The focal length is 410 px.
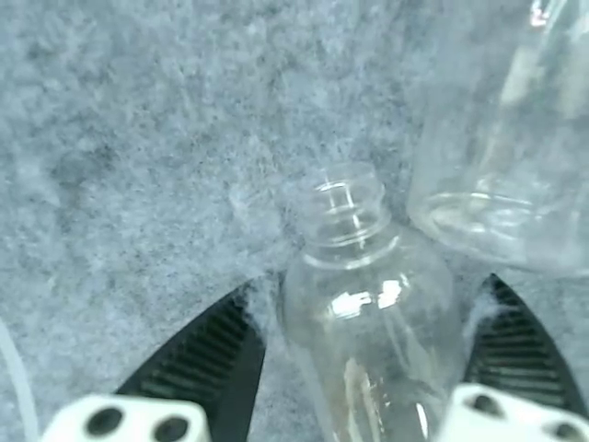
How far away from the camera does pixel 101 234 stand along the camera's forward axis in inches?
4.68

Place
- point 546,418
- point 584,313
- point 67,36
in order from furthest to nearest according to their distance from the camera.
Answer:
point 584,313
point 67,36
point 546,418

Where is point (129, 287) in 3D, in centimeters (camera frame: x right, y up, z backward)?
(-5.0, -2.0, -12.6)

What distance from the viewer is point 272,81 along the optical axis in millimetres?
101

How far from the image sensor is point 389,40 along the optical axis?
9.7 cm

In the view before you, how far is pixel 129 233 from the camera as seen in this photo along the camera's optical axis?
0.119m

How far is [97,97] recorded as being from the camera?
10.4 cm

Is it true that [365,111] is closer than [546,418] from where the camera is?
No

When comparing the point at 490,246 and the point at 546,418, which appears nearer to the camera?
the point at 546,418

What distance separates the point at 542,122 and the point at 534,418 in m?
0.069

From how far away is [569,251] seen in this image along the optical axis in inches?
4.54

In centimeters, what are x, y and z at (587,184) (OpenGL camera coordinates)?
(7.6, 0.9, -10.8)

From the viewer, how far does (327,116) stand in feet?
0.340

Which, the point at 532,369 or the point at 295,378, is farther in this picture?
the point at 295,378

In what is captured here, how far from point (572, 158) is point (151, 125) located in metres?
0.107

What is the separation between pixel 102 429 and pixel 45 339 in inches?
3.07

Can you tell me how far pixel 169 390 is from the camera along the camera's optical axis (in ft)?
0.279

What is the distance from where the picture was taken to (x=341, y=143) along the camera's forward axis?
0.349ft

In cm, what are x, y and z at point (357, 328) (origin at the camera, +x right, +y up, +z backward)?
(1.7, -2.9, -11.2)

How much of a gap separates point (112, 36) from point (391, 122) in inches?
2.76

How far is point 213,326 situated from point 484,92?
8.8 cm

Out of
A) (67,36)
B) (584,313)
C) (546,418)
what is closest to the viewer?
(546,418)
